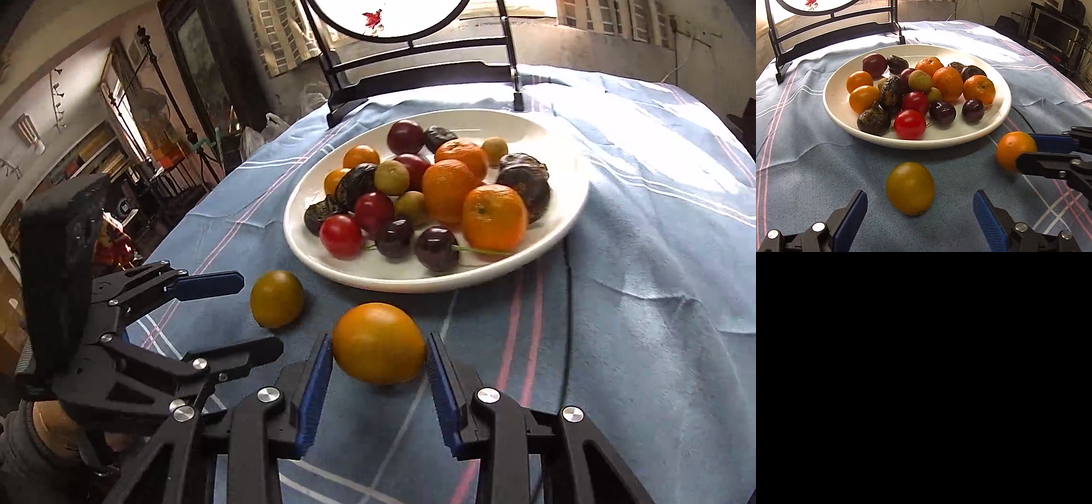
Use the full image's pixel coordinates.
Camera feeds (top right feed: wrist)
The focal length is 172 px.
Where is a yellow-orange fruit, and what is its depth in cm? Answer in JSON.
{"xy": [910, 187], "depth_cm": 11.9}
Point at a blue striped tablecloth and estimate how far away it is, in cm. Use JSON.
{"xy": [782, 177], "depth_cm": 14.8}
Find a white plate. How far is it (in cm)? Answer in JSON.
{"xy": [1001, 105], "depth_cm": 19.3}
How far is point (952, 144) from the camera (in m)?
0.144
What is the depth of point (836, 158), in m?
0.159
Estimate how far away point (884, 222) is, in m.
0.129
